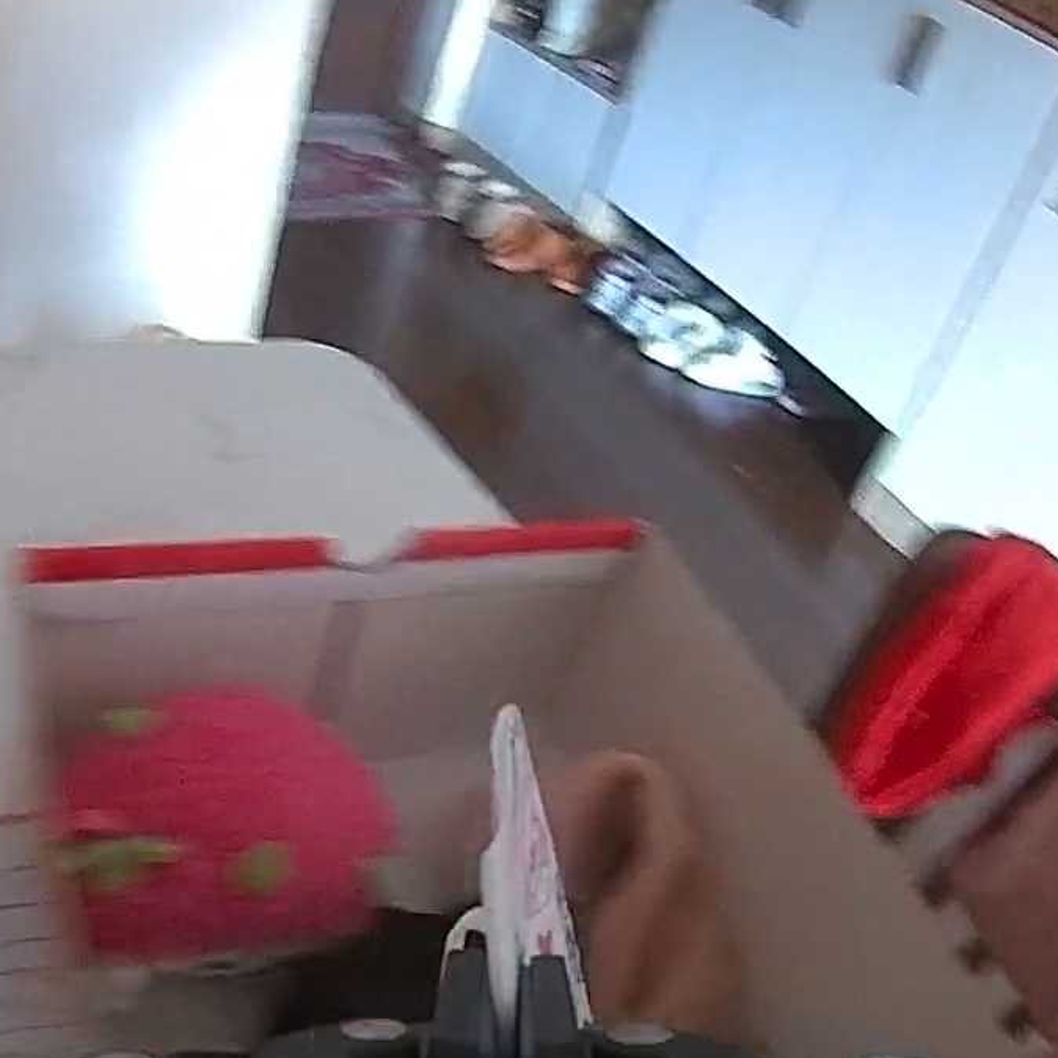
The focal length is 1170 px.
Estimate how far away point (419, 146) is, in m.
2.862
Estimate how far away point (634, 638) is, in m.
0.399
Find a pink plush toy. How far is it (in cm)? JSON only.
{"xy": [222, 823], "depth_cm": 27.6}
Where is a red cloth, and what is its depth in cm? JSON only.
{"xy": [972, 666], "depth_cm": 64.4}
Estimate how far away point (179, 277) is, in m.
1.288
